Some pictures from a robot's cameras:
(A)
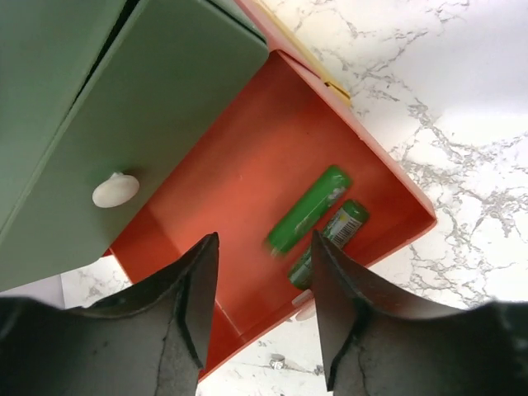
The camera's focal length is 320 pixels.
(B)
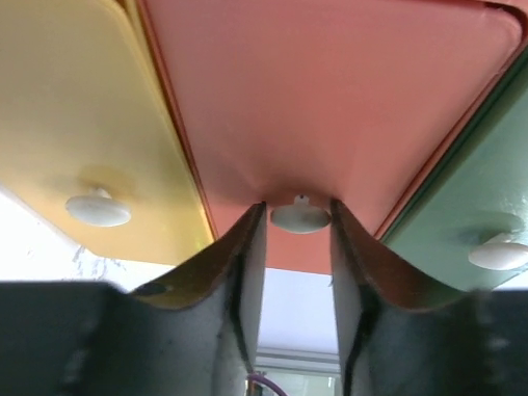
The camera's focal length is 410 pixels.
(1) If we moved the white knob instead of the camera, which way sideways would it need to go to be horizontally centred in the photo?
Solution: right
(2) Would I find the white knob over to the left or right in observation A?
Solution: left
